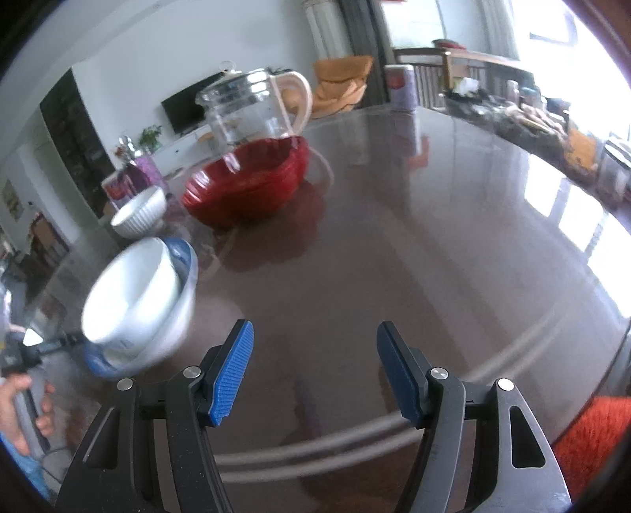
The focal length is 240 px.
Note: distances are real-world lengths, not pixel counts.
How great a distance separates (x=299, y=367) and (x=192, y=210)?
0.209 m

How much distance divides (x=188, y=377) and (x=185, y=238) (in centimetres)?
28.8

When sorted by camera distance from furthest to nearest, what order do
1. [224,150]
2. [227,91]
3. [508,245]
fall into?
1. [224,150]
2. [227,91]
3. [508,245]

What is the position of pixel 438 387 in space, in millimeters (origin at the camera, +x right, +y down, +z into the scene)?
(42, 42, 65)

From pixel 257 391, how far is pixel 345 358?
0.208 feet

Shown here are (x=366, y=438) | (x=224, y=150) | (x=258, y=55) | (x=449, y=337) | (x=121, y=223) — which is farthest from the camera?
(x=258, y=55)

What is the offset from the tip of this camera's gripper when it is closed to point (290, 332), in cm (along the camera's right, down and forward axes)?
(-1.7, 1.6, 4.3)

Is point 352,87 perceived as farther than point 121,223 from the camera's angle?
Yes

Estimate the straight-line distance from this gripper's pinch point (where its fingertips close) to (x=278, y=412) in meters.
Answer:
0.063

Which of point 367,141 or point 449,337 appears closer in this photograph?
point 449,337

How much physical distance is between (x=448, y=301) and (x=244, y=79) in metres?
0.458

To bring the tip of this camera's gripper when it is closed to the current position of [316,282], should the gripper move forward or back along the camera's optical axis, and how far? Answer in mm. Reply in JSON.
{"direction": "forward", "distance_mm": 70}

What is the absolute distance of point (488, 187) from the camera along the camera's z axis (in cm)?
22.5

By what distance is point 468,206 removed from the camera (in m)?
0.213

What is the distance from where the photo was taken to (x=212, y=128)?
40.2 centimetres

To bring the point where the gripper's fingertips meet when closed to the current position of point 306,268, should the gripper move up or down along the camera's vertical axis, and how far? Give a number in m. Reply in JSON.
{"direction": "up", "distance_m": 0.030}

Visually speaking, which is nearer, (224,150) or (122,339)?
(122,339)

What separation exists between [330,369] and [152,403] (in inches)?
4.38

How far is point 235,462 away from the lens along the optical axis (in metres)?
0.110

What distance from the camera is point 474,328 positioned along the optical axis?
0.438 ft

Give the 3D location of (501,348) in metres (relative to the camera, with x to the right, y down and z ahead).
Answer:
(0.124, 0.057, 0.117)

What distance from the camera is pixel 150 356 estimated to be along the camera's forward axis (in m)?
0.135

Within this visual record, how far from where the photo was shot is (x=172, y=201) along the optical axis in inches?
17.39

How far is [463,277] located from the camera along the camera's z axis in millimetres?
163

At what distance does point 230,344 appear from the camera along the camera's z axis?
0.092 m

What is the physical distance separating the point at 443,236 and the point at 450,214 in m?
0.035

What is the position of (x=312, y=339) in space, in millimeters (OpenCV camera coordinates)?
(0, 55, 164)
